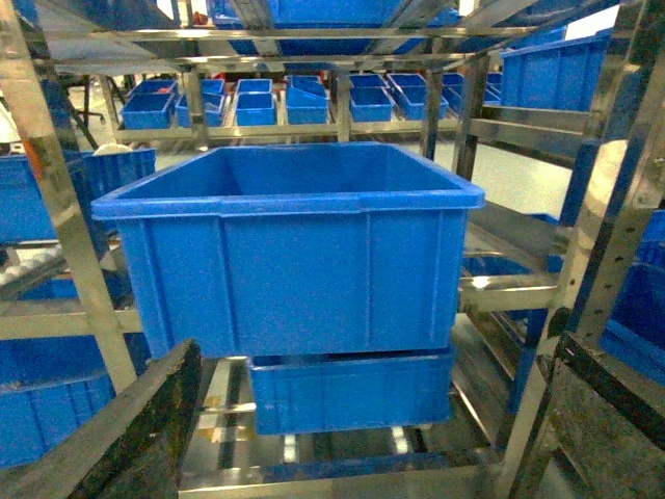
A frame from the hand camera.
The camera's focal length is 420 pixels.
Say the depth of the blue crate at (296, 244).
Maybe 383 millimetres.
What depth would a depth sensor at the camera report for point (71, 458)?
About 64 millimetres.
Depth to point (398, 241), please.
Point (398, 241) sits about 388 millimetres away.
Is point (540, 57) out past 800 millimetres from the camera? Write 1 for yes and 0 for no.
1
